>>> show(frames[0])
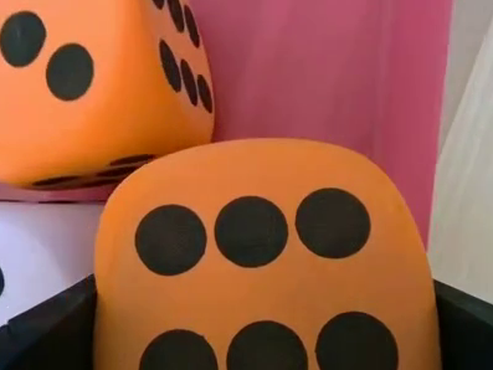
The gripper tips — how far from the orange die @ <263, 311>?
2.2 cm

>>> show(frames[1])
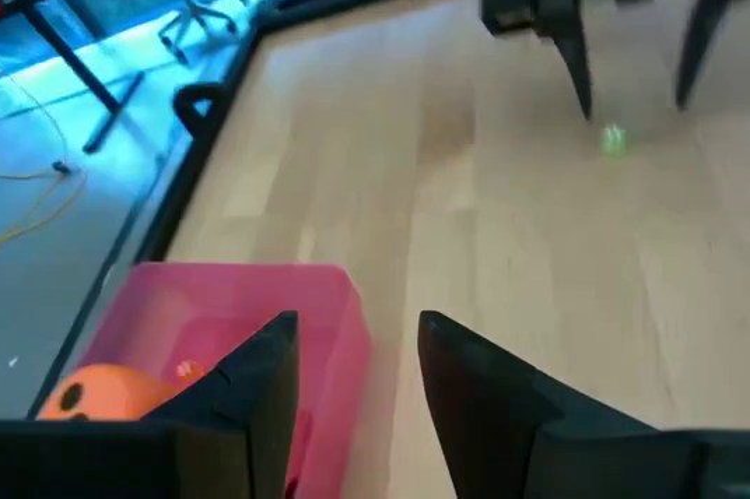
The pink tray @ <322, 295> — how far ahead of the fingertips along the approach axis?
18.1 cm

